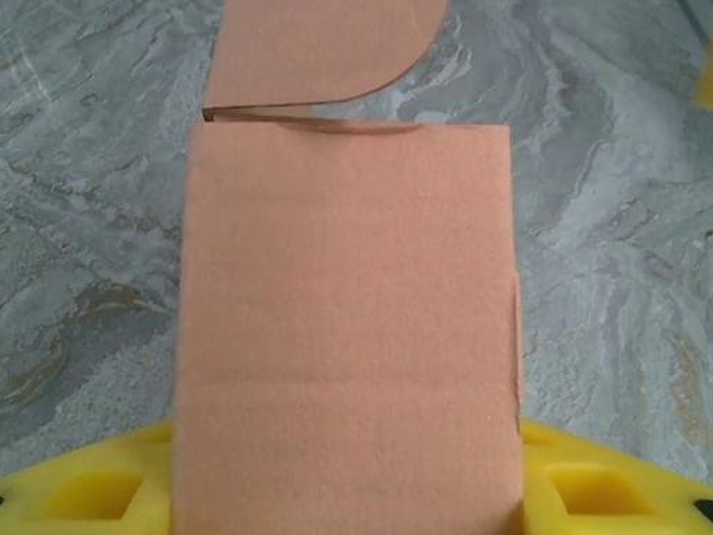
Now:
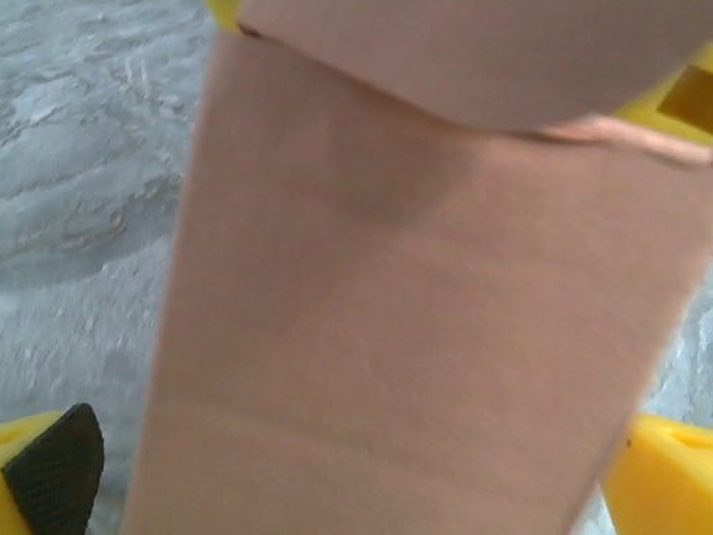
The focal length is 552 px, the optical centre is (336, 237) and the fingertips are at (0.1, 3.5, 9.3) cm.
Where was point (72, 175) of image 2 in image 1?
[0, 307]
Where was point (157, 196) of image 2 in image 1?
[91, 311]
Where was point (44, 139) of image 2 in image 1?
out of view
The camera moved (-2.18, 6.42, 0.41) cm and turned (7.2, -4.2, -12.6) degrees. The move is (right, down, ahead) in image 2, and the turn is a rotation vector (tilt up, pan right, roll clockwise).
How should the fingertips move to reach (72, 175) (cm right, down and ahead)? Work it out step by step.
In image 1: (0, 307)
Lens distortion: small
With the camera's turn undone = (0, 307) rotated by (-7.2, 4.2, 12.6) degrees = (34, 304)
Disparity in y = 304 - 175 = 129 px
Pixels from centre = 304 - 237 = 67 px
Depth = (focal length * move down - pixels from centre * move ahead) / disparity = (552 * 6.42 - 67 * 0.41) / 129 = (3543.84 - 27.47) / 129 = 3516.37 / 129 = 27.3 cm
Right of the camera = (x - centre x) * depth / focal length = (72 - 336) * 27.3 / 552 = -13.1 cm
Down from the camera = (y - centre y) * depth / focal length = (175 - 237) * 27.3 / 552 = -3.1 cm
Offset = (right, down, depth) - fingertips = (-13.1, -3.1, 27.3) - (0.1, 3.5, 9.3) = (-13.2, -6.6, 18.0) cm
If I closed now, would that point be between the fingertips? no
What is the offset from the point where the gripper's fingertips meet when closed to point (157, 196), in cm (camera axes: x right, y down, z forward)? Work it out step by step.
In image 1: (91, 311)
Lens distortion: small
With the camera's turn undone = (91, 311) rotated by (-7.2, 4.2, 12.6) degrees = (116, 328)
Disparity in y = 328 - 196 = 132 px
Pixels from centre = 328 - 237 = 91 px
Depth = (focal length * move down - pixels from centre * move ahead) / disparity = (552 * 6.42 - 91 * 0.41) / 132 = (3543.84 - 37.31) / 132 = 3506.53 / 132 = 26.6 cm
Right of the camera = (x - centre x) * depth / focal length = (157 - 336) * 26.6 / 552 = -8.6 cm
Down from the camera = (y - centre y) * depth / focal length = (196 - 237) * 26.6 / 552 = -2.0 cm
Offset = (right, down, depth) - fingertips = (-8.6, -2.0, 26.6) - (0.1, 3.5, 9.3) = (-8.7, -5.5, 17.3) cm
If I closed now, would that point be between the fingertips? no
